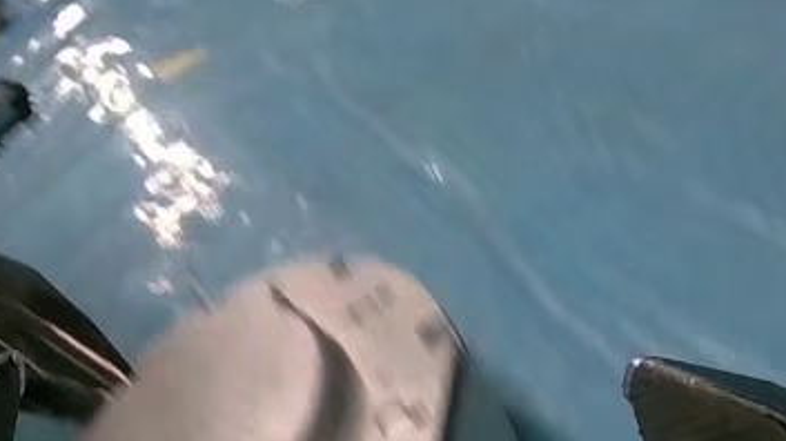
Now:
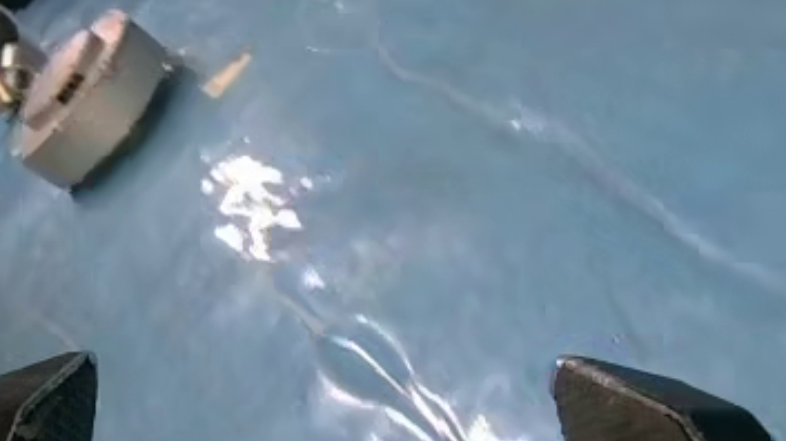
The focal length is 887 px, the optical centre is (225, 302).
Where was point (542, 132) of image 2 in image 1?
[447, 181]
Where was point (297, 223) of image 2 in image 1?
[217, 217]
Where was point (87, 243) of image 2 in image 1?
[13, 194]
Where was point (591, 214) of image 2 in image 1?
[471, 262]
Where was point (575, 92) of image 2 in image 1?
[482, 153]
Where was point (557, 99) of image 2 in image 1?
[466, 155]
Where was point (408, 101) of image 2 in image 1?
[339, 127]
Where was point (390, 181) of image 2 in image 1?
[308, 196]
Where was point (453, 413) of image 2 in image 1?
hidden
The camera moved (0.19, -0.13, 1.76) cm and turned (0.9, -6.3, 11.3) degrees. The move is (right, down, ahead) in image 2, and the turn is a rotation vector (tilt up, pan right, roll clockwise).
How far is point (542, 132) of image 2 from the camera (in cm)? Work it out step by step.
In image 1: (447, 181)
Lens distortion: small
Corrected for the turn = (447, 181) rotated by (-0.9, 6.3, -11.3) degrees = (525, 139)
Disparity in x = 525 - 542 = -17 px
Pixels from centre = 525 - 225 = 300 px
Depth = (focal length × move right - pixels from centre × move ahead) / disparity = (887 × 0.19 - 300 × 1.76) / (-17) = (168.53 - 528) / (-17) = -359.47 / (-17) = 21.1 cm
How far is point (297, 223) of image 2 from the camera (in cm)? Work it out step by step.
In image 1: (217, 217)
Lens distortion: small
Corrected for the turn = (217, 217) rotated by (-0.9, 6.3, -11.3) degrees = (299, 224)
Disparity in x = 299 - 297 = 2 px, too small to triangulate
Depth by eye ≈ 25.8 cm
